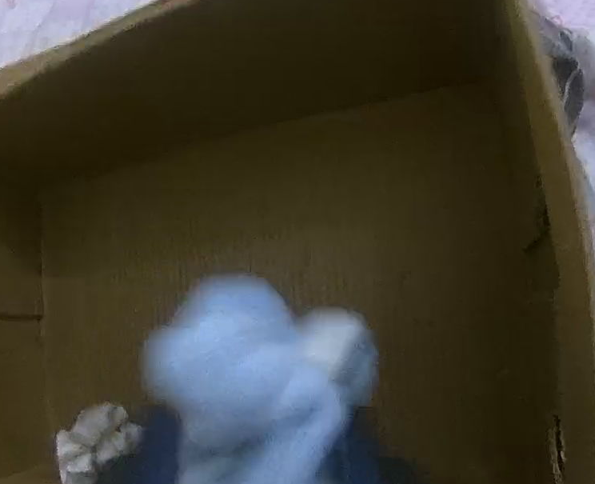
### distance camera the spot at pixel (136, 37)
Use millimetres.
153

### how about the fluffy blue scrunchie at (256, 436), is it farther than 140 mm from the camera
No.

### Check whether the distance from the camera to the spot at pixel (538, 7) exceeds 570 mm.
No.

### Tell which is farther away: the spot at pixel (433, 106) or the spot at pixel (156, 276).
spot at pixel (156, 276)

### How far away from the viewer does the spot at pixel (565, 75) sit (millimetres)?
202

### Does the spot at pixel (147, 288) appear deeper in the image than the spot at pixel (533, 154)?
Yes.

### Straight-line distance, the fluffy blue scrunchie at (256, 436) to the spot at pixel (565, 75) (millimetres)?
212

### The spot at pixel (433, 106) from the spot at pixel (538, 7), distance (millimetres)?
157

